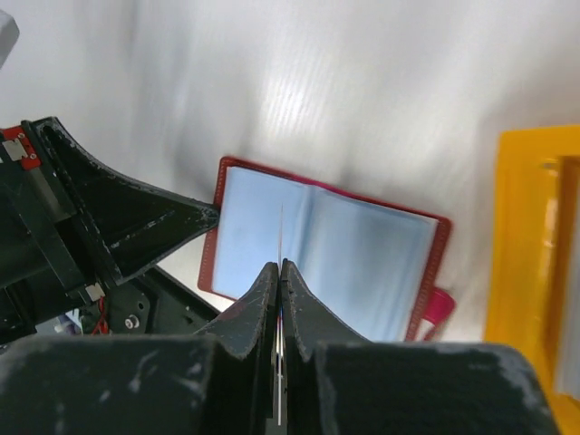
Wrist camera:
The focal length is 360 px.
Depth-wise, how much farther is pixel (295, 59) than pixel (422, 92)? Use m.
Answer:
The difference in camera distance, pixel (295, 59) minus pixel (422, 92), is 0.030 m.
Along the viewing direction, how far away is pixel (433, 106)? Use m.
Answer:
In camera coordinates, pixel (433, 106) has a depth of 0.185 m.
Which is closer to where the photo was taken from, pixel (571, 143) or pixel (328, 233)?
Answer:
Comparing pixel (571, 143) and pixel (328, 233), the smaller distance from the camera belongs to pixel (571, 143).
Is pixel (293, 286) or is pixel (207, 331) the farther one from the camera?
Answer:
When pixel (293, 286) and pixel (207, 331) are compared by camera distance, the farther is pixel (293, 286).
